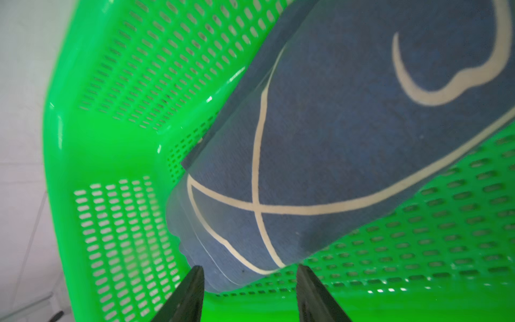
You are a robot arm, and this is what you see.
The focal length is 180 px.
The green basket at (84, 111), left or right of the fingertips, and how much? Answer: 15.4 cm to the left.
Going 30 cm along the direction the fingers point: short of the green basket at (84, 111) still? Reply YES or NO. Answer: NO.
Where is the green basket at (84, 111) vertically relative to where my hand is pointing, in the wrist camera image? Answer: 5.7 cm up.
